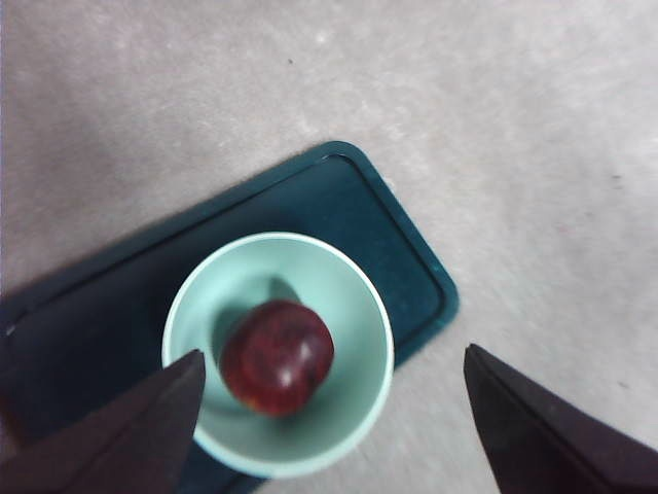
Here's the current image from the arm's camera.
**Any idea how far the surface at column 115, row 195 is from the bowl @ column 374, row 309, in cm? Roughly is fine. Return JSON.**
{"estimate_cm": 18}

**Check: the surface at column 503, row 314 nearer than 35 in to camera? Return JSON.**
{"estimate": true}

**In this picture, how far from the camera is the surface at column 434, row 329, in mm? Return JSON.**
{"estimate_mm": 335}

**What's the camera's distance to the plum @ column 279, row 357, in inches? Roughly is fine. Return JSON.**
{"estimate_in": 10}

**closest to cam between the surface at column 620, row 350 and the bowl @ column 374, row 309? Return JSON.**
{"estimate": "bowl @ column 374, row 309"}

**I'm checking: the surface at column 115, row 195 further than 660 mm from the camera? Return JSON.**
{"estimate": false}

